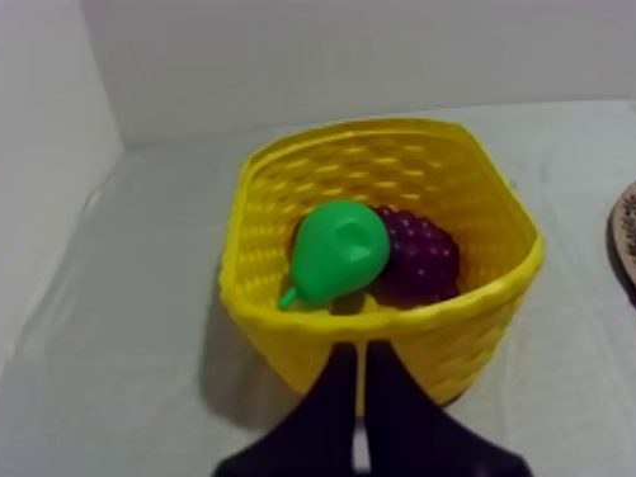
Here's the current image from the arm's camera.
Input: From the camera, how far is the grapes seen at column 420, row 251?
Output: about 363 millimetres
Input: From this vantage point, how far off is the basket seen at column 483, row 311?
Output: about 247 millimetres
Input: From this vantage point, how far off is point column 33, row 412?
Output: about 364 millimetres
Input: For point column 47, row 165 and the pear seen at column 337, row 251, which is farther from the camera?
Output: point column 47, row 165
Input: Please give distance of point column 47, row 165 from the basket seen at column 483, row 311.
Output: about 521 millimetres
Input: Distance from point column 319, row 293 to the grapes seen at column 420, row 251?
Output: about 82 millimetres
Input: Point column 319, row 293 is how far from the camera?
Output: about 357 millimetres
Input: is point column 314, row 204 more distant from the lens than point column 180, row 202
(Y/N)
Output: N
